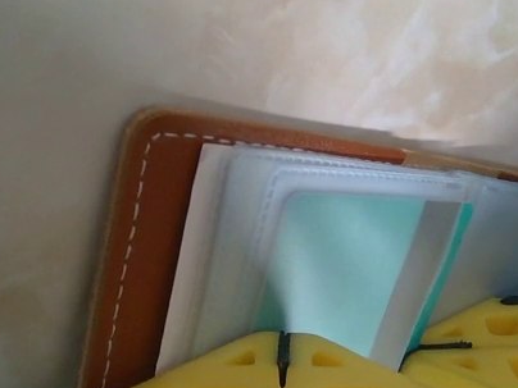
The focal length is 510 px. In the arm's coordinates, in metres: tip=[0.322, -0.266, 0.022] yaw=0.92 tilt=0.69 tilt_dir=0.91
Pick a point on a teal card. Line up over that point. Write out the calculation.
Teal card: pixel (351, 261)
Going straight down, the gripper lands at: (254, 333)
Offset right in the picture ≈ 0.018 m
Offset up in the picture ≈ 0.013 m
Picture right, in the arm's axes = (cos(yaw), sin(yaw)) = (cos(0.92), sin(0.92)) = (0.606, 0.796)
Picture up, in the arm's axes = (-sin(yaw), cos(yaw)) = (-0.796, 0.606)
Move = offset right × picture right + offset up × picture up = 0.018 × (0.606, 0.796) + 0.013 × (-0.796, 0.606) = (0.001, 0.022) m
New position = tip + move = (0.322, -0.266) + (0.001, 0.022) = (0.323, -0.244) m
Distance to move = √(0.001² + 0.022²) = 0.022 m
Lined up already (within 0.02 m)? 0.022 ≥ 0.02, so no
